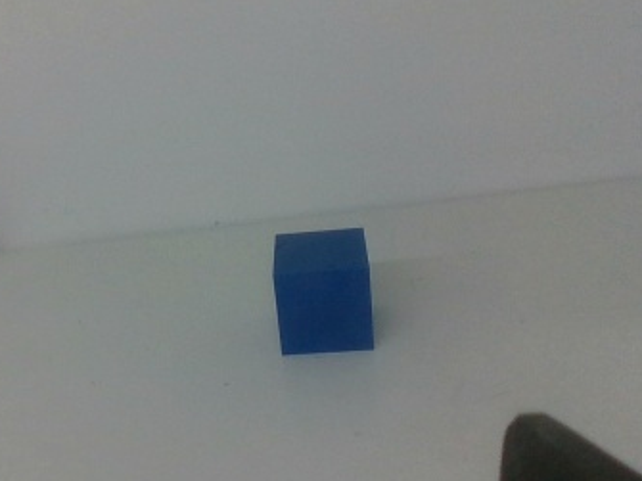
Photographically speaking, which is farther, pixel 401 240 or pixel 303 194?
pixel 303 194

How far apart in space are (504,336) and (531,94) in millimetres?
221

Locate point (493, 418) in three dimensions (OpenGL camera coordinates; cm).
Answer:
(8.0, -8.3, -41.4)

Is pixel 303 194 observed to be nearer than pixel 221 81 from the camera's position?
No

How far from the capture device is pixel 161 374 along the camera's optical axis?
476 mm

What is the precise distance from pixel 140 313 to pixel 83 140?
15.6 cm

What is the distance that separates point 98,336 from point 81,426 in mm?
94

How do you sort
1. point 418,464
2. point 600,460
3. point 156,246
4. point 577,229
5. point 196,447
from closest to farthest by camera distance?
point 600,460 → point 418,464 → point 196,447 → point 577,229 → point 156,246

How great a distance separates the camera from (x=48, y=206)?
0.643 m

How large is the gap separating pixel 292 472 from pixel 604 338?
184 millimetres

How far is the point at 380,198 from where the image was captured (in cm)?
65.7

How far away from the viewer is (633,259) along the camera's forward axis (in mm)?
544

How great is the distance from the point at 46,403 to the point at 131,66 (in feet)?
0.842

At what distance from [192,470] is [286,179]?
294 millimetres

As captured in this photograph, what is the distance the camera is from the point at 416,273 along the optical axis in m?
0.558

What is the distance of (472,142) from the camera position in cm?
64.3

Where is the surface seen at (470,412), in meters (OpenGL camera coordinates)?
(0.071, -0.082, -0.421)

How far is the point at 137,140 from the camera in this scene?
2.056 ft

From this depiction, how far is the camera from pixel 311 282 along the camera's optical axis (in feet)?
1.488

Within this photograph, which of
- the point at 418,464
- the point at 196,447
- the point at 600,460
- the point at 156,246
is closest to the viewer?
the point at 600,460

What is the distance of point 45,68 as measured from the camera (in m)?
0.600

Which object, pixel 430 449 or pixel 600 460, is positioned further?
pixel 430 449

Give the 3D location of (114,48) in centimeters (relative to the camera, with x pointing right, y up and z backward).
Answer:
(-14.4, 13.4, -59.8)
